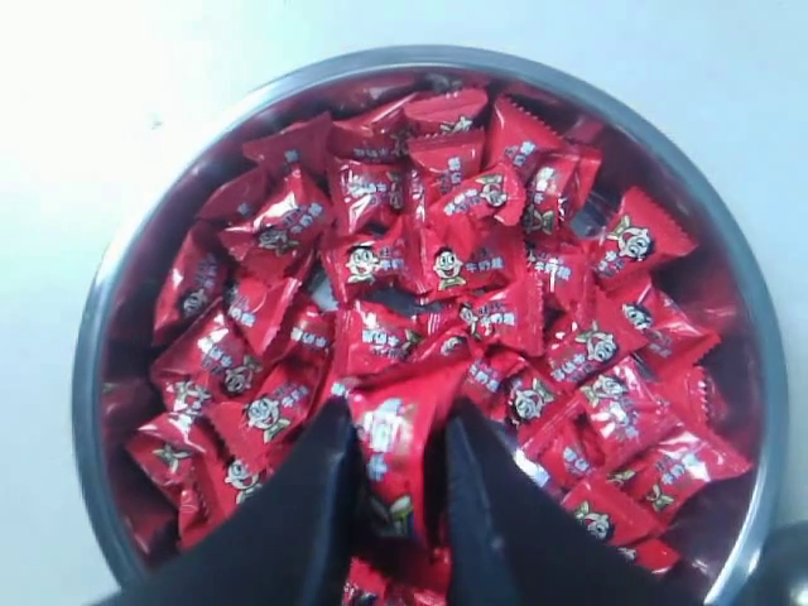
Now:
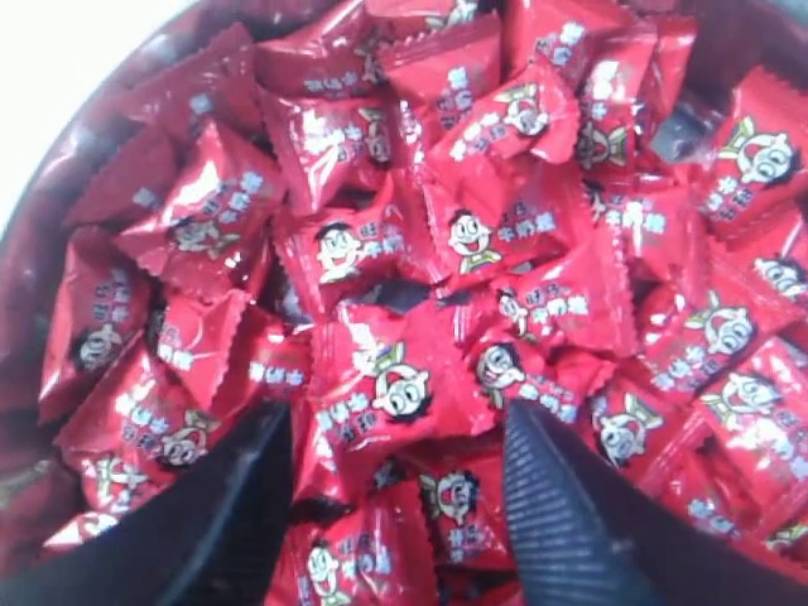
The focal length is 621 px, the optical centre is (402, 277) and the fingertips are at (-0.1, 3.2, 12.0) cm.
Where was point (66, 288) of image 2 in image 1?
[181, 260]
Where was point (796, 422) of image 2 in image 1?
[632, 404]
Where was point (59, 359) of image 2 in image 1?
[169, 306]
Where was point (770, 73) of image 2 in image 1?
[642, 191]
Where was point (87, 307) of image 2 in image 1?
[192, 275]
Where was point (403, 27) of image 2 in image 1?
[425, 127]
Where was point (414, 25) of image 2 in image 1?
[433, 127]
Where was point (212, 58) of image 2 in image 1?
[308, 130]
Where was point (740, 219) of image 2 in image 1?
[616, 277]
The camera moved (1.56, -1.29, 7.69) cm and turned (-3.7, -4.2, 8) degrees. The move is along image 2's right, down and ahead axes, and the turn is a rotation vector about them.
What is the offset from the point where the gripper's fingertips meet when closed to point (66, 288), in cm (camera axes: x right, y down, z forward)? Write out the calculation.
Match in image 1: (181, 260)
Lens distortion: small
Without the rotation = (181, 260) rotated by (3.7, 4.2, -8) degrees = (228, 248)
Shift in x = 228 - 66 = 162 px
Pixels from centre = 228 - 402 = -174 px
Depth = (focal length · move right - pixels from centre · move ahead) / shift = (621 · 1.56 - (-174) · 7.69) / 162 = (968.76 - (-1338.06)) / 162 = 2306.82 / 162 = 14.2 cm
Right of the camera = (x - centre x) · depth / focal length = (66 - 402) · 14.2 / 621 = -7.7 cm
Down from the camera = (y - centre y) · depth / focal length = (288 - 277) · 14.2 / 621 = 0.3 cm
Offset = (right, down, depth) - fingertips = (-7.7, 0.3, 14.2) - (-0.1, 3.2, 12.0) = (-7.6, -2.9, 2.2) cm
Would closing now pinch that exact spot? no
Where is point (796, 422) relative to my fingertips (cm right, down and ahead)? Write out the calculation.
Match in image 1: (632, 404)
Lens distortion: small
Without the rotation = (632, 404) rotated by (3.7, 4.2, -8) degrees = (696, 329)
Shift in x = 696 - 796 = -100 px
Pixels from centre = 696 - 402 = 294 px
Depth = (focal length · move right - pixels from centre · move ahead) / shift = (621 · 1.56 - 294 · 7.69) / (-100) = (968.76 - 2260.86) / (-100) = -1292.1 / (-100) = 12.9 cm
Right of the camera = (x - centre x) · depth / focal length = (796 - 402) · 12.9 / 621 = 8.2 cm
Down from the camera = (y - centre y) · depth / focal length = (422 - 277) · 12.9 / 621 = 3.0 cm
Offset = (right, down, depth) - fingertips = (8.2, 3.0, 12.9) - (-0.1, 3.2, 12.0) = (8.3, -0.2, 0.9) cm
Would closing now pinch that exact spot? no
